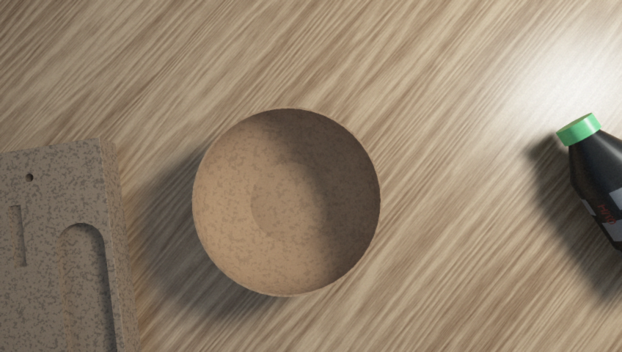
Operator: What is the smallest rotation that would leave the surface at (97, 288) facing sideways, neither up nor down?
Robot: Around 90°.
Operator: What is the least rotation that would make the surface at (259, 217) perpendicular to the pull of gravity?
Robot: Around 0°.
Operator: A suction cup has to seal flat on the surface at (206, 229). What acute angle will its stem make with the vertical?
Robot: Around 73°.
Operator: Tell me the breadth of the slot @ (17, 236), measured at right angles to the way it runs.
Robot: Around 0.4 in.
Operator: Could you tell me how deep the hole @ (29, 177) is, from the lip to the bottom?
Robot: Around 0.3 in.
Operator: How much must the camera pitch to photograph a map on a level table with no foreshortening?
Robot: Around 5°.
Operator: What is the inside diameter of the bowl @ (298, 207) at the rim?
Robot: Around 5.5 in.
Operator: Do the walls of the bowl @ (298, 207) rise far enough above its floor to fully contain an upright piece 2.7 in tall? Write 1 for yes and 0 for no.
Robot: 0
